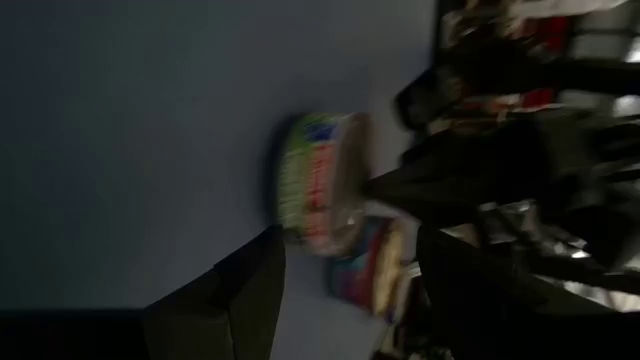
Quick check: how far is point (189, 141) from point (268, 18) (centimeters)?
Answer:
7.9cm or so.
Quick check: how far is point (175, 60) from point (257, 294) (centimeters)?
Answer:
9.1cm or so.
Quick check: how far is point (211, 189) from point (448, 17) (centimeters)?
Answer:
57.3cm or so.
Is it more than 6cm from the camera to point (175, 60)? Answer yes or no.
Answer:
yes
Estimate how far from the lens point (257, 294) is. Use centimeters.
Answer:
Looks like 7.5cm.
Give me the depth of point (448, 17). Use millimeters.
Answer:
Estimated at 558mm.
